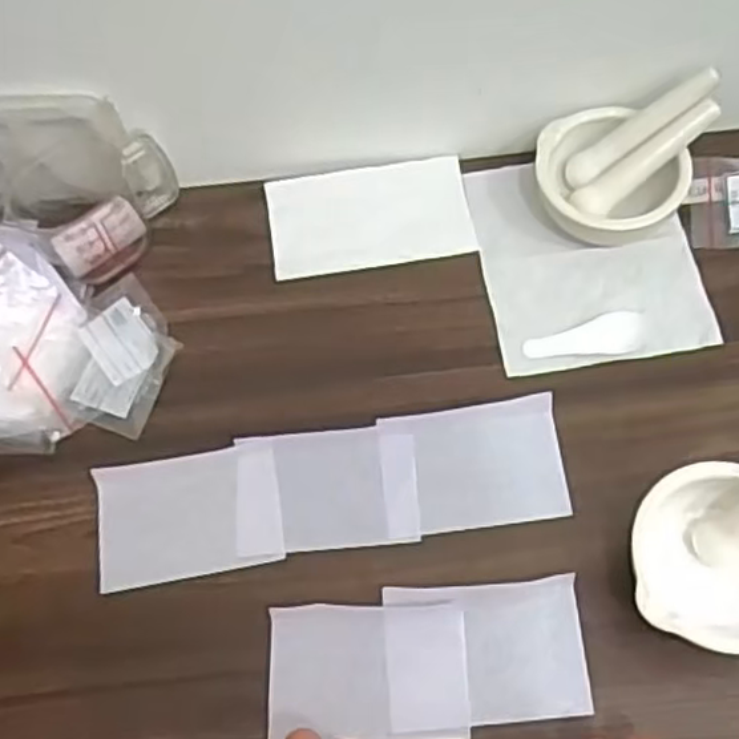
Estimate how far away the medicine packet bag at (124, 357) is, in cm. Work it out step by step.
Edges: (139, 281), (87, 423)
Physical size parallel to the image plane ≈ 9.9 cm
Size in the image = sqrt((139 - 87)^2 + (423 - 281)^2) = 151 px
Focal length ≈ 880 px
Distance = focal length * physical size / size in the image = 880 * 9.9 / 151 = 57.7 cm
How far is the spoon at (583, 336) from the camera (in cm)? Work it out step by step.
Edges: (523, 342), (643, 332)
Physical size parallel to the image plane ≈ 7.8 cm
Size in the image = sqrt((643 - 523)^2 + (342 - 332)^2) = 120 px
Distance = focal length * physical size / size in the image = 880 * 7.8 / 120 = 57.2 cm
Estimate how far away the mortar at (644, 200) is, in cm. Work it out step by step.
Edges: (533, 170), (693, 171)
Physical size parallel to the image plane ≈ 10.8 cm
Size in the image = sqrt((693 - 533)^2 + (171 - 170)^2) = 160 px
Distance = focal length * physical size / size in the image = 880 * 10.8 / 160 = 59.4 cm
